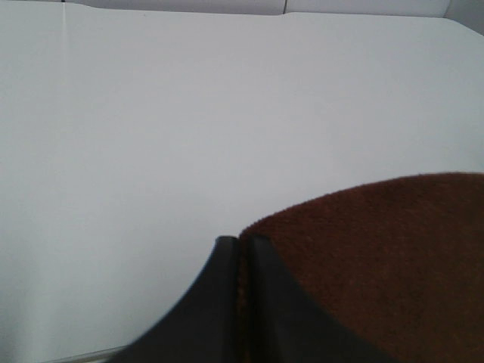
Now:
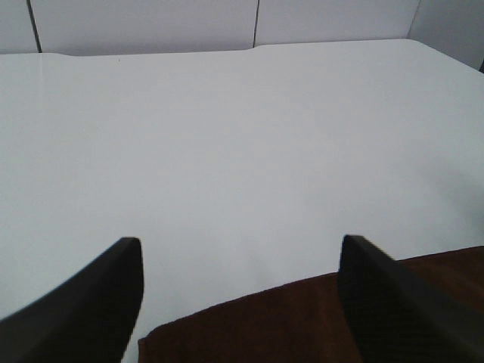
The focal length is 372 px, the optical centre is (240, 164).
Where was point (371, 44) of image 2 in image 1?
[407, 21]
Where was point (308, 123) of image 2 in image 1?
[341, 94]
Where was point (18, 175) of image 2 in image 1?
[40, 120]
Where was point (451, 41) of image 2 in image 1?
out of view
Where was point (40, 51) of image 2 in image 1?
[63, 1]
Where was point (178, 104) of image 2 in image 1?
[206, 64]
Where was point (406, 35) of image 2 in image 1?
[443, 15]
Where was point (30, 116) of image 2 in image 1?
[53, 63]
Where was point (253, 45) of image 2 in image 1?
[284, 12]
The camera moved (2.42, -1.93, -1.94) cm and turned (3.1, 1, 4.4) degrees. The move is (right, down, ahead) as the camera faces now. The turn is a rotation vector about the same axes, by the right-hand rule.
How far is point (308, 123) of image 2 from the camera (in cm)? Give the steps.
Same point in image 1: (341, 94)
Lens distortion: small
With the camera's turn undone = (341, 94) rotated by (-3.1, -1, -4.4) degrees = (328, 108)
Disparity in x = 328 - 308 = 20 px
Pixels from centre = 328 - 240 = 88 px
Depth = (focal length × move right - pixels from centre × move ahead) / disparity = (372 × 2.42 - 88 × (-1.94)) / 20 = (900.24 - (-170.72)) / 20 = 1070.96 / 20 = 53.5 cm
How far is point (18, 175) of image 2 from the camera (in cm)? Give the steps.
Same point in image 1: (40, 120)
Lens distortion: small
With the camera's turn undone = (40, 120) rotated by (-3.1, -1, -4.4) degrees = (30, 156)
Disparity in y = 156 - 175 = -19 px
Pixels from centre = 156 - 164 = -8 px
Depth = (focal length × move down - pixels from centre × move ahead) / disparity = (372 × (-1.93) - (-8) × (-1.94)) / (-19) = (-717.96 - 15.52) / (-19) = -733.48 / (-19) = 38.6 cm
